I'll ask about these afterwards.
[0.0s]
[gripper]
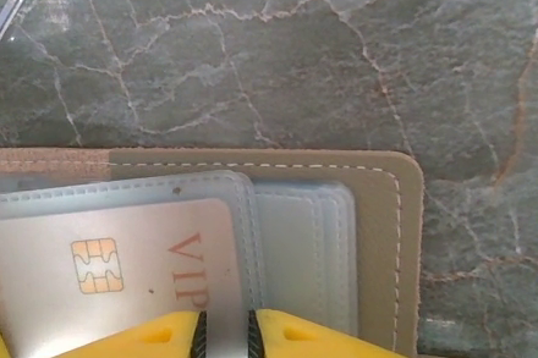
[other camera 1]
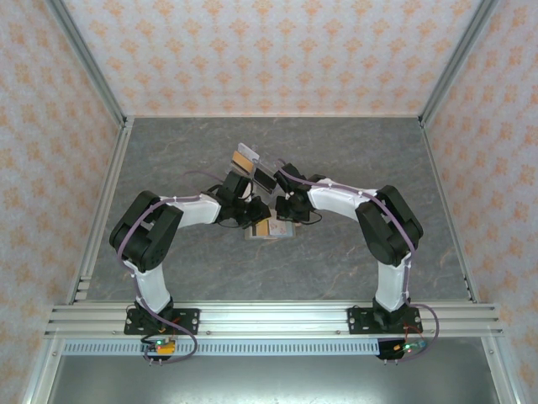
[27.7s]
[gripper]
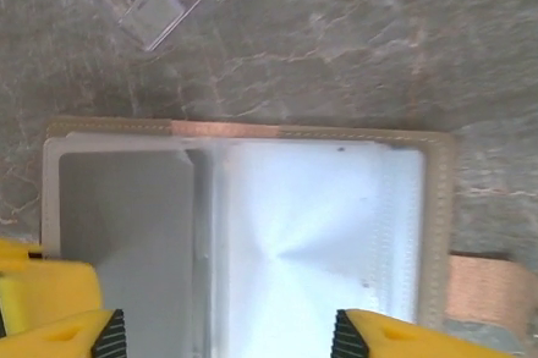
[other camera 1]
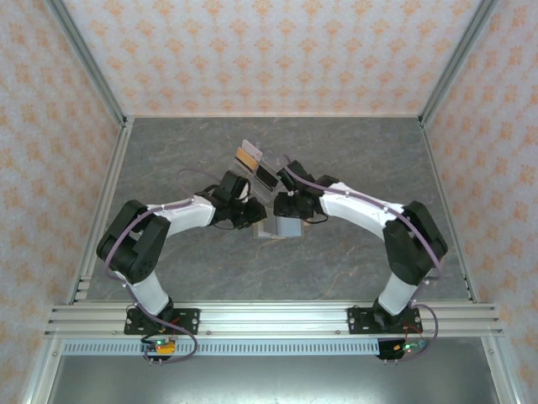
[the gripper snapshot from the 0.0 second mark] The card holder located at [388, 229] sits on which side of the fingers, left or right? To center on the card holder located at [388, 229], the arm must translate right.
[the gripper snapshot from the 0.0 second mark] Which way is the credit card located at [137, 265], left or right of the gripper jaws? To bring the tool in line with the credit card located at [137, 265], nudge it left.
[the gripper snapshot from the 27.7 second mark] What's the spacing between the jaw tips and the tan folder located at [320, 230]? Measured from the fingertips, the tan folder located at [320, 230] is 3.1 inches away.
